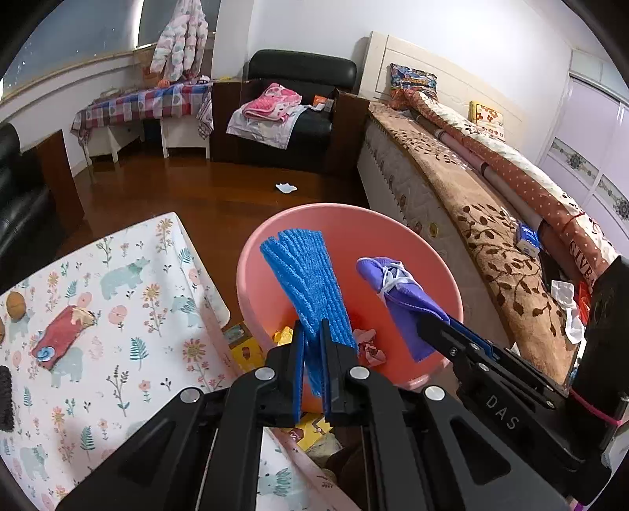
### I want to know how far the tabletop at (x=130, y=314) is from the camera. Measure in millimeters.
approx. 180 millimeters

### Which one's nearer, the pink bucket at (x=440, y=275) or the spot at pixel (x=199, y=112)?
the pink bucket at (x=440, y=275)

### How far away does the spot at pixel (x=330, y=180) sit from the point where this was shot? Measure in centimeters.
approx. 139.1 centimeters

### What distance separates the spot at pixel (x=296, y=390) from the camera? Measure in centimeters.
approx. 7.5 centimeters

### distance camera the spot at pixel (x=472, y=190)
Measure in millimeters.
approx. 508 millimeters

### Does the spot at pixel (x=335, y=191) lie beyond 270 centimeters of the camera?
no

